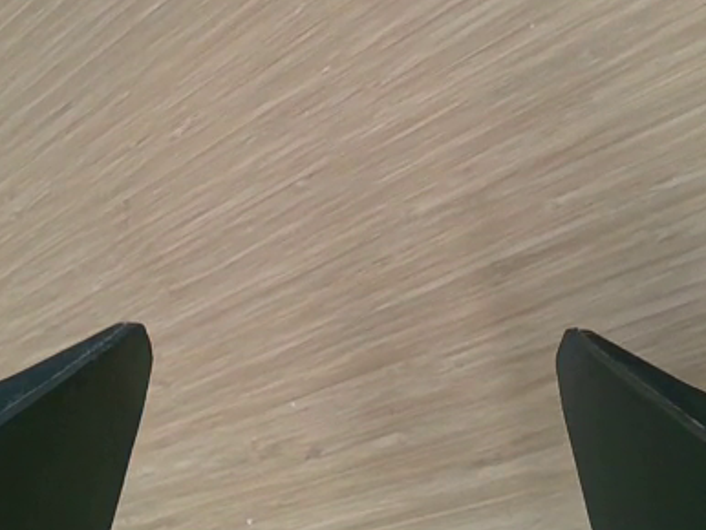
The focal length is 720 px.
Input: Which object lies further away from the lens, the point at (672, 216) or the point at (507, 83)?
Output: point at (507, 83)
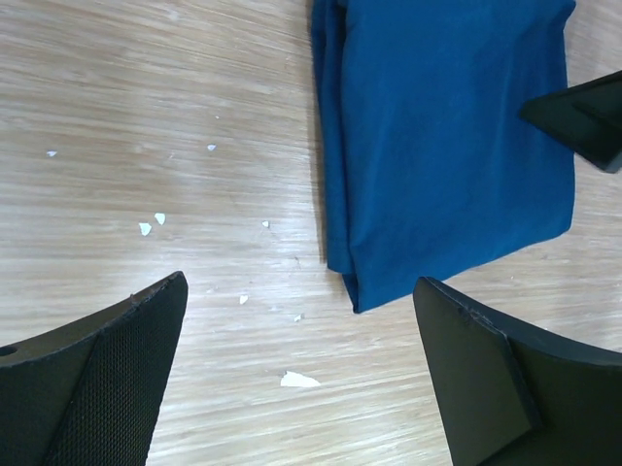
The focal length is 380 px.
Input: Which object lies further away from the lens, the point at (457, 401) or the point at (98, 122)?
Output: point at (98, 122)
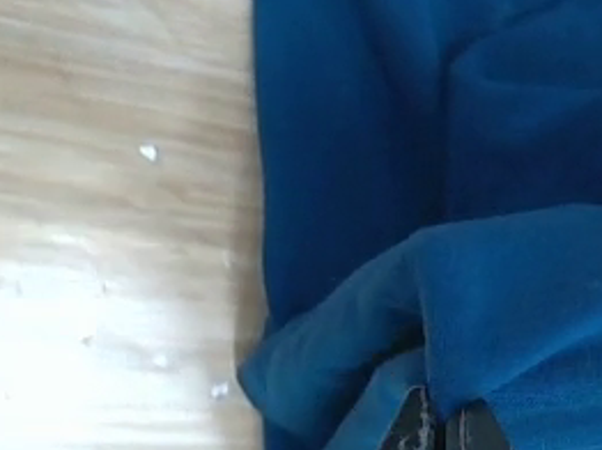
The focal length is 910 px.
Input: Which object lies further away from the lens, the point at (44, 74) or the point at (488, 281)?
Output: point at (44, 74)
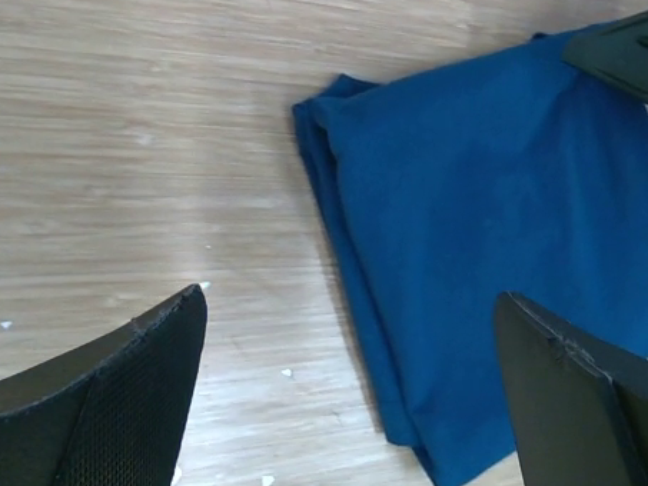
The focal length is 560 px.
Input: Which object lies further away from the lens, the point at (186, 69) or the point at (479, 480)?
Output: point at (479, 480)
